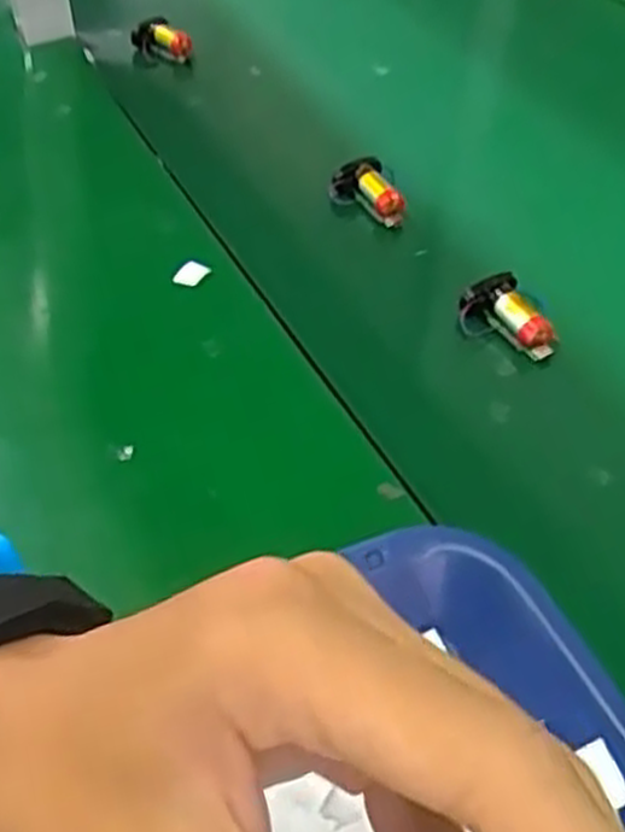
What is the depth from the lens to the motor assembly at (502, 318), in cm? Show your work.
Opposite edges: (474, 283), (538, 363)
Physical size across the view ≈ 5.3 cm
Size in pixels = √((538 − 474)² + (363 − 283)²) = 102 px
Focal length ≈ 930 px
Depth = focal length × physical size / size in pixels = 930 × 5.3 / 102 = 48.3 cm
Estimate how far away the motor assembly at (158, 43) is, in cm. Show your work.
Opposite edges: (131, 32), (192, 46)
Physical size across the view ≈ 4.9 cm
Size in pixels = √((192 − 131)² + (46 − 32)²) = 63 px
Depth = focal length × physical size / size in pixels = 930 × 4.9 / 63 = 72.3 cm
